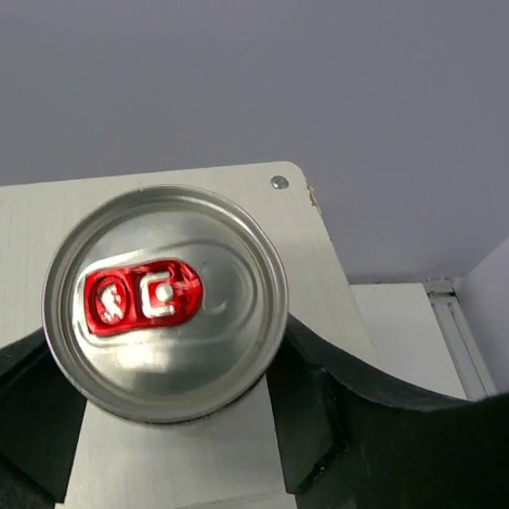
Side to side, the width of the silver can is about 5 cm.
The z-distance from the camera to the silver can is 10 cm.
